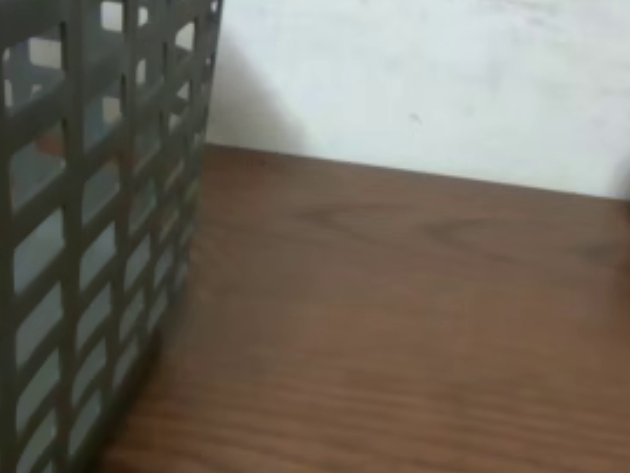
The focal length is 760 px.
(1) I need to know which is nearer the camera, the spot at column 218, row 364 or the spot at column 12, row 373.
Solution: The closer one is the spot at column 12, row 373.
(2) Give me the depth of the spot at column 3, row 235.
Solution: Looks like 17.8 centimeters.
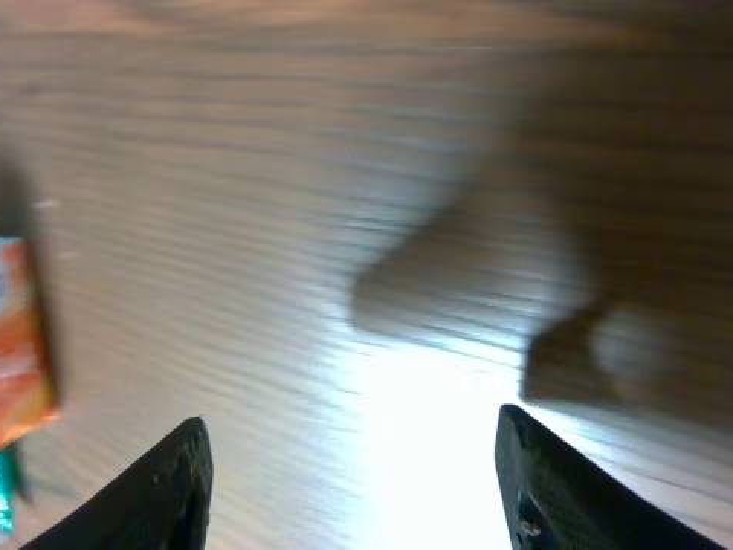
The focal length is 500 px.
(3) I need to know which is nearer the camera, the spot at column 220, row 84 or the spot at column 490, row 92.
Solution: The closer one is the spot at column 490, row 92.
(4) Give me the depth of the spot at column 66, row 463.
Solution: Looks like 20.0 centimeters.
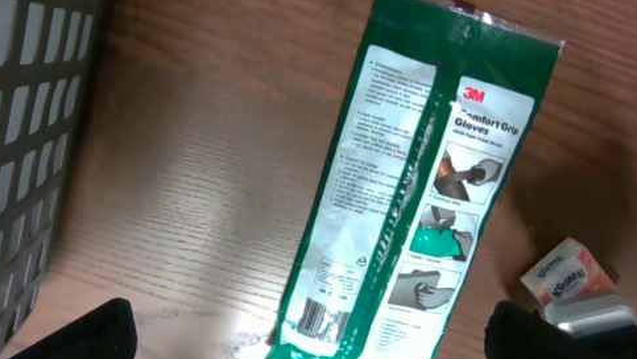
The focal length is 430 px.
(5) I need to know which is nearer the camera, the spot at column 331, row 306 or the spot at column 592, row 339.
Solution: The closer one is the spot at column 592, row 339.
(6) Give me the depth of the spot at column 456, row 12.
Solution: Looks like 30.2 centimeters.
